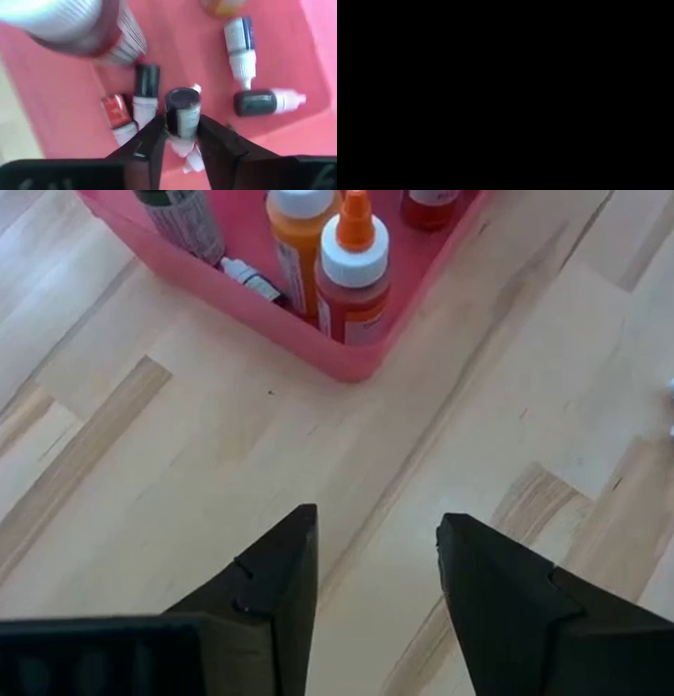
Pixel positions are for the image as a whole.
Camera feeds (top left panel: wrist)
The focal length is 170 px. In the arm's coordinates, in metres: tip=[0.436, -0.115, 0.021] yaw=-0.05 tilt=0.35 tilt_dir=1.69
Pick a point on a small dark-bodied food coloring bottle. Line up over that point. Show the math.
Small dark-bodied food coloring bottle: pixel (182, 110)
Going straight down, the gripper lands at: (184, 123)
Offset right in the image ≈ -0.003 m
Offset up in the image ≈ 0.011 m
Image right, in the arm's axes = (cos(yaw), sin(yaw)) = (cos(-0.05), sin(-0.05)) = (0.999, -0.050)
Image up, in the arm's axes = (-sin(yaw), cos(yaw)) = (0.050, 0.999)
Move = offset right × image right + offset up × image up = -0.003 × (0.999, -0.050) + 0.011 × (0.050, 0.999) = (-0.002, 0.011) m
Goal = tip + move = (0.436, -0.115) + (-0.002, 0.011) = (0.434, -0.104) m
Length of the move = √((-0.002)² + 0.011²) = 0.011 m
Lined up before the move (within 0.02 m)? 0.011 < 0.02, so yes
